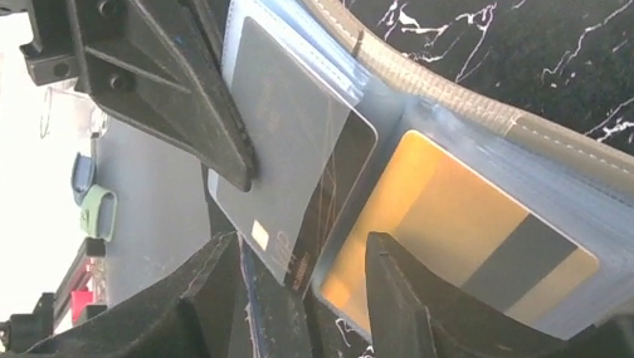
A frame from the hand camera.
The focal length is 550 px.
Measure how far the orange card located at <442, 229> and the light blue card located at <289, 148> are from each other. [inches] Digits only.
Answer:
1.9
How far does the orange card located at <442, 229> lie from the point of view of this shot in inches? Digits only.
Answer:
5.5
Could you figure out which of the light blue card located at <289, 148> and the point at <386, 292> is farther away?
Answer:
light blue card located at <289, 148>
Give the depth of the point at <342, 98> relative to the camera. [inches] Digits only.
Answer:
5.4
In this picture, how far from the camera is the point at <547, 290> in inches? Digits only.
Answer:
5.1
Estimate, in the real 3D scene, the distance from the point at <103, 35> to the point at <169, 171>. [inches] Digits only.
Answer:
17.6
